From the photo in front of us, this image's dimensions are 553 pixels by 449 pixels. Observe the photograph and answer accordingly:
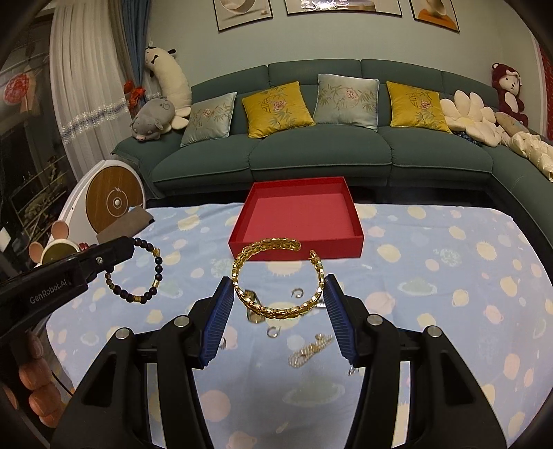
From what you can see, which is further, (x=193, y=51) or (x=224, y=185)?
(x=193, y=51)

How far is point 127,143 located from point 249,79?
1024mm

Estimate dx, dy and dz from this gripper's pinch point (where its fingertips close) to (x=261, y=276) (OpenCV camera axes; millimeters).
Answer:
(-28, 56, 239)

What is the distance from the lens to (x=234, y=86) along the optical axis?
4.651 ft

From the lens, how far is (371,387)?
42 mm

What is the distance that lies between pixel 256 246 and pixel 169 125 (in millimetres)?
1614

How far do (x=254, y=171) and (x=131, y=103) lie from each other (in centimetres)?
137.5

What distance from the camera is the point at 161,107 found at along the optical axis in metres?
1.212

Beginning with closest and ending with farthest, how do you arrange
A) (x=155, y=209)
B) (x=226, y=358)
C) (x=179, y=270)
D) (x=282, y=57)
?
1. (x=226, y=358)
2. (x=179, y=270)
3. (x=155, y=209)
4. (x=282, y=57)

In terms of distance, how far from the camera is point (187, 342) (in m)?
0.065

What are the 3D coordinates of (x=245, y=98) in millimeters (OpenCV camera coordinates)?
(-226, -905, 1332)

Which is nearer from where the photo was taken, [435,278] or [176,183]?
[435,278]

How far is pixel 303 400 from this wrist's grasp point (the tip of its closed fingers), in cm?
18.8

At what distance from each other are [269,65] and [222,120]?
611mm

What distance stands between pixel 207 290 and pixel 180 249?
0.153 meters

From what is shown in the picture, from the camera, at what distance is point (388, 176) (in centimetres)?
93.9

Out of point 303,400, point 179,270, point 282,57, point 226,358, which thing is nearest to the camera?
point 303,400

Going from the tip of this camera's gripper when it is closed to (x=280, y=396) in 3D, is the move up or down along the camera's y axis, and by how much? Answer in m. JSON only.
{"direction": "down", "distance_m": 0.175}

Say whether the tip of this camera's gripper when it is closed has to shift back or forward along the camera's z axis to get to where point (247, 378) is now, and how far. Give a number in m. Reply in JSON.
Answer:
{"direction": "forward", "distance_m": 0.094}

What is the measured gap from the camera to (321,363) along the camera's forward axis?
0.228 meters

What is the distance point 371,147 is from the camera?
0.894 metres

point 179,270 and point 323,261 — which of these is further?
point 179,270

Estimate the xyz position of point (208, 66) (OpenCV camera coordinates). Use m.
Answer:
(-0.604, -1.398, 1.429)

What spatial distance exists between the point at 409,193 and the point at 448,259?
36.47 inches

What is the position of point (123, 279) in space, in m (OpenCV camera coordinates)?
(-0.361, 0.132, 0.396)

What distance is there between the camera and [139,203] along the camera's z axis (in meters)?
1.185

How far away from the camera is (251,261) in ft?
1.308
